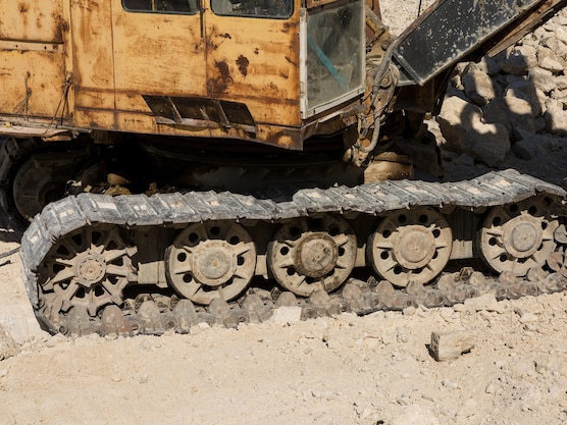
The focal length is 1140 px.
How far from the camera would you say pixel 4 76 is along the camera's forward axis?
970 cm

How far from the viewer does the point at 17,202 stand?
11692 mm

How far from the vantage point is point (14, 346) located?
29.8 feet

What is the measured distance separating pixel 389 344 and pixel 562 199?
2.24 metres

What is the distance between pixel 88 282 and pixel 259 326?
1475 millimetres

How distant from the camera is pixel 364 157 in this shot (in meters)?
10.3

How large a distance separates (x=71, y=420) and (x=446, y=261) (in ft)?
12.8

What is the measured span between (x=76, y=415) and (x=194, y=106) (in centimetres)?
275

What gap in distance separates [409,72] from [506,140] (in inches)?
150

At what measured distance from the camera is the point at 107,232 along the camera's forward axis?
935 cm

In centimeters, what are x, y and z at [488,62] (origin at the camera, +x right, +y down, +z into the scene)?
(269, -197, 1490)

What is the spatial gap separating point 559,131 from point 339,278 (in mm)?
5371

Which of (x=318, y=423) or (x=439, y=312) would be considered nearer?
(x=318, y=423)

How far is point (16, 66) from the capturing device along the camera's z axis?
9637mm

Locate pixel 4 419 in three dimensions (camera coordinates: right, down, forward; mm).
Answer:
(-1966, 1459, 8019)

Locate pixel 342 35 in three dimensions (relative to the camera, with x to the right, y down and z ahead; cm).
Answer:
(49, -147, 944)

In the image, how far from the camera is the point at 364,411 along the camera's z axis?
7987 millimetres

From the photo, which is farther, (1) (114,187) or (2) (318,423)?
(1) (114,187)

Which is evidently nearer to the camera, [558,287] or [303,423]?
[303,423]

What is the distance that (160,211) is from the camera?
30.4 ft

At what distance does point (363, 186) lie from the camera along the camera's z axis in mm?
10163
